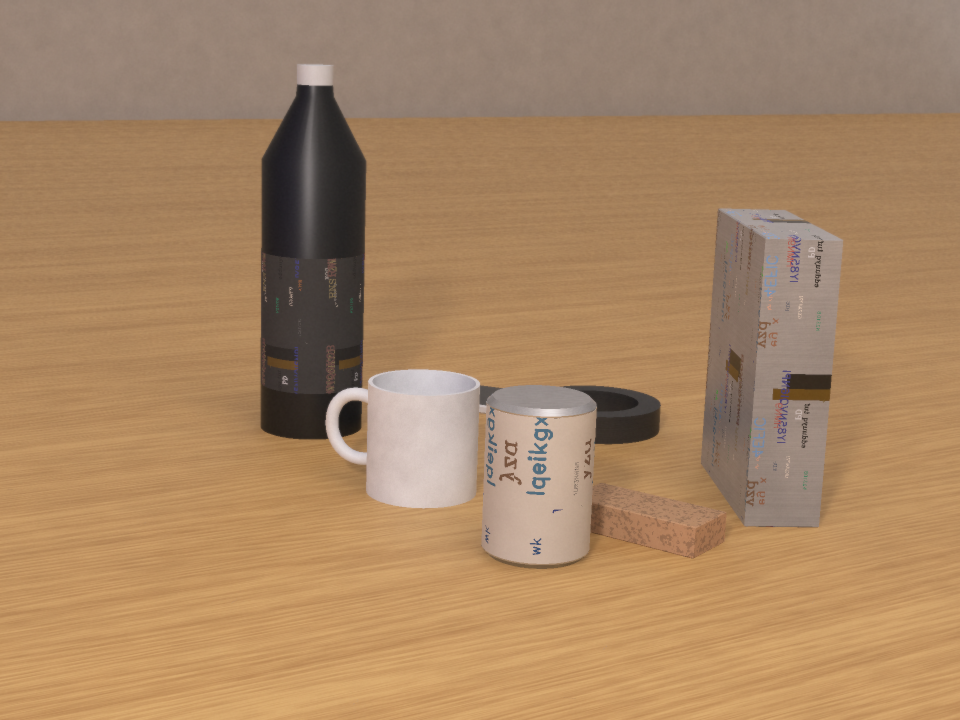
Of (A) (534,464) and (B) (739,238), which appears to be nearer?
(A) (534,464)

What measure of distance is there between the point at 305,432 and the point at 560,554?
36.0cm

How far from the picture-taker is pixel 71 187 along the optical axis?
299.8 centimetres

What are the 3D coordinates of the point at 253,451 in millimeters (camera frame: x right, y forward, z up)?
(-186, 1309, -75)

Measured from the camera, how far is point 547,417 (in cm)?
103.3

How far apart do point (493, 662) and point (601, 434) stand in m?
0.481

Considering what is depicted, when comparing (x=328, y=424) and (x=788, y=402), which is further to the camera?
(x=328, y=424)

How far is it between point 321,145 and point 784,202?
6.560 feet

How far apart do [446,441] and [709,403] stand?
0.242 metres

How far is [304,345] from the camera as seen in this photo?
1.331m

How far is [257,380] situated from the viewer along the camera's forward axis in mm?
1550

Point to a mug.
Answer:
[415,437]

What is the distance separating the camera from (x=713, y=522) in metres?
1.105

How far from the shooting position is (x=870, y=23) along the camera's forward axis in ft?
19.771

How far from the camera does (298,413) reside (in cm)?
134.5

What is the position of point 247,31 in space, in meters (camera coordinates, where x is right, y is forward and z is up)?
(-0.692, 4.733, 0.977)

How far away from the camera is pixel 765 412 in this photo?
3.749 ft

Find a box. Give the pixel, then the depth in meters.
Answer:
(770, 365), 1.135 meters
